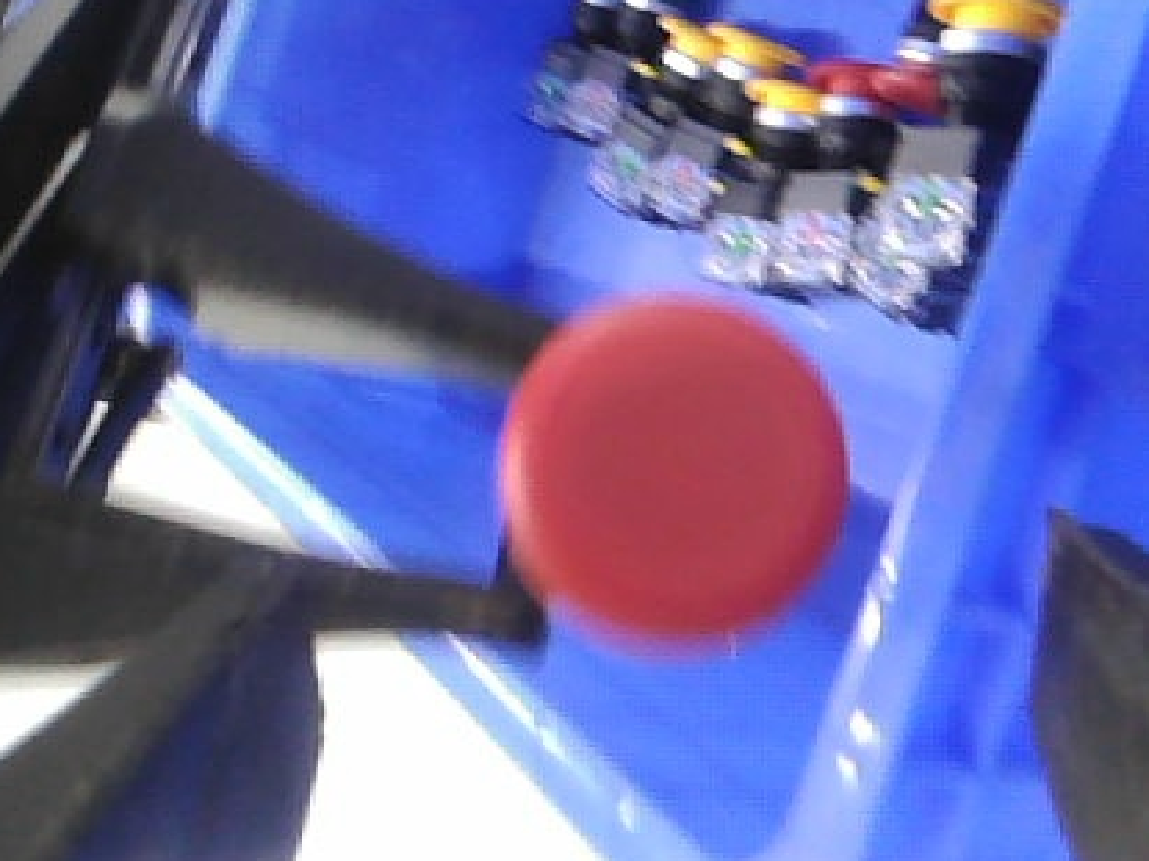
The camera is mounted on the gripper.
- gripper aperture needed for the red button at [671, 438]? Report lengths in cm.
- Just about 3.4 centimeters.
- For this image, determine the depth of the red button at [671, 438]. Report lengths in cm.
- 13.6 centimeters, roughly.
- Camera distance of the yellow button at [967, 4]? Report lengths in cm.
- Roughly 35.4 centimeters from the viewpoint.
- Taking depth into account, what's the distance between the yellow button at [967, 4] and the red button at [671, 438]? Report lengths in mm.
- About 247 millimeters, straight-line.
